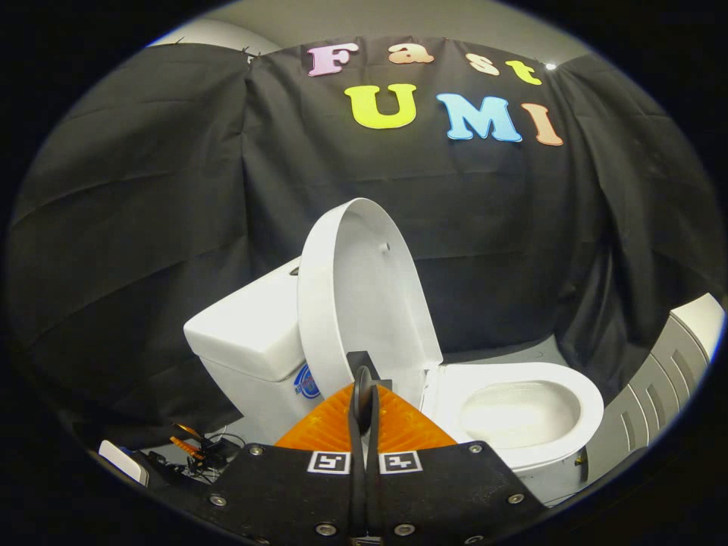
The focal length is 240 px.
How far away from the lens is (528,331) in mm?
1133

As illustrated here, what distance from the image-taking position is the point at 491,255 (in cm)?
103.4

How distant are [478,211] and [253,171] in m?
1.022

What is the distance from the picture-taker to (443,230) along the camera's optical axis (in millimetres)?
1032

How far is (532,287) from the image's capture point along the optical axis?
1.053 meters

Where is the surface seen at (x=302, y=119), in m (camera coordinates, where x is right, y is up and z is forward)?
(-0.295, 0.827, 0.897)

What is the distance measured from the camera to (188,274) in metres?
0.698

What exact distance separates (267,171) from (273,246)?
15.41 inches

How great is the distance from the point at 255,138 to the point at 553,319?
194.3 centimetres

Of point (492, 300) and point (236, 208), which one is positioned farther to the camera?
point (492, 300)

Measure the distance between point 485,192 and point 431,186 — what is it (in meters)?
0.258

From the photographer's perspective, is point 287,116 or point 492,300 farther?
point 492,300

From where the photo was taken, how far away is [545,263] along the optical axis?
1007 mm

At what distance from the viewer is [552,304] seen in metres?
1.072

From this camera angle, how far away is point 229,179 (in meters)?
0.837

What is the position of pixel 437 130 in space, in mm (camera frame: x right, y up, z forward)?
(332, 754, 895)

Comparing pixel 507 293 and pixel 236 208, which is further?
pixel 507 293
